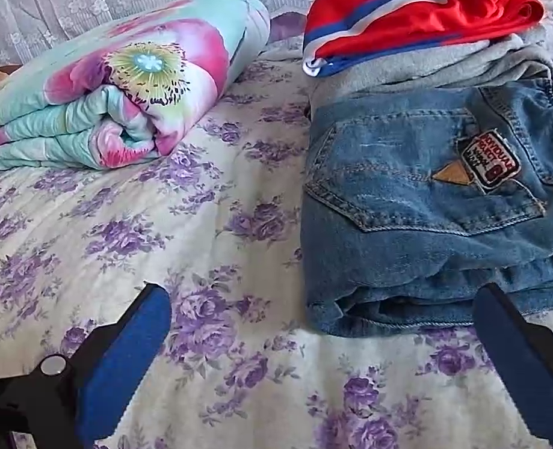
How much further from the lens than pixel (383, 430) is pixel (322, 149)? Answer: 8.9 centimetres.
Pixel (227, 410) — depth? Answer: 15.9 centimetres.
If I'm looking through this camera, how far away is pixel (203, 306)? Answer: 21.1 centimetres.
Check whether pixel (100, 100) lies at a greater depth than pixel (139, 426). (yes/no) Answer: Yes.
